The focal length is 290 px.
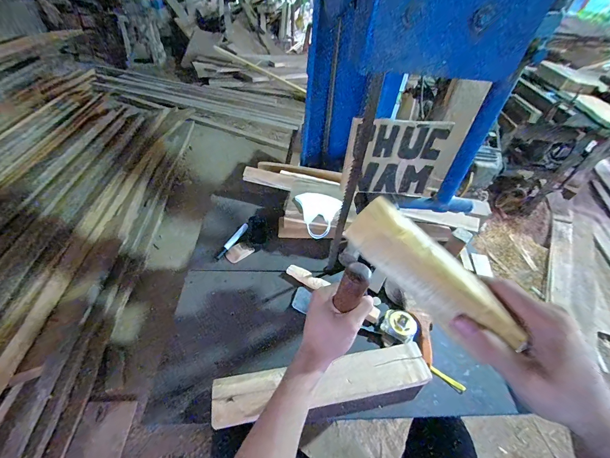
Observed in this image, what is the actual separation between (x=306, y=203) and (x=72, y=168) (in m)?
1.225

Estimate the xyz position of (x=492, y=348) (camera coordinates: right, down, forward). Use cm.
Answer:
(15.3, 9.7, 23.3)

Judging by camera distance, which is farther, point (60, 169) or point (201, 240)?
point (60, 169)

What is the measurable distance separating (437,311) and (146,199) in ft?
5.686

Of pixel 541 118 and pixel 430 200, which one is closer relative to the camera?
pixel 430 200

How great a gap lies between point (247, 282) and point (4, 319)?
0.950m

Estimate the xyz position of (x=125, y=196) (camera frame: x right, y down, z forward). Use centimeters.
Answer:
(-94.7, -16.9, 151.7)

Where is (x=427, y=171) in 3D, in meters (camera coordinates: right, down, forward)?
(0.237, -0.110, 0.555)

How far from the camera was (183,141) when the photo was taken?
83.02 inches

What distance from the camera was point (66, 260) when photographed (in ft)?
3.954

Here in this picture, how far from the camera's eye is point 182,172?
6.789ft

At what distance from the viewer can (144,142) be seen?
183.8 centimetres

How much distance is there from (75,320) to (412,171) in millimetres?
1345

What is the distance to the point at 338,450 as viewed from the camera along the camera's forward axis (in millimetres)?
1073

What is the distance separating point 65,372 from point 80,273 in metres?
0.389

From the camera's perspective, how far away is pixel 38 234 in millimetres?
1164

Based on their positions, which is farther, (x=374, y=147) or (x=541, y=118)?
(x=541, y=118)

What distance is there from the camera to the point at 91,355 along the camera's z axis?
3.703 feet

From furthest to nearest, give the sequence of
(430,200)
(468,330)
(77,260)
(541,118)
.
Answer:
(541,118)
(77,260)
(430,200)
(468,330)

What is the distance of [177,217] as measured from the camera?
6.290ft

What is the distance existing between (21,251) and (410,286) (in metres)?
1.452

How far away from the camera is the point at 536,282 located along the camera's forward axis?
5.625 ft

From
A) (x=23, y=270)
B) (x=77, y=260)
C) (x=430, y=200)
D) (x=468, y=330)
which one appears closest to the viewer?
(x=468, y=330)
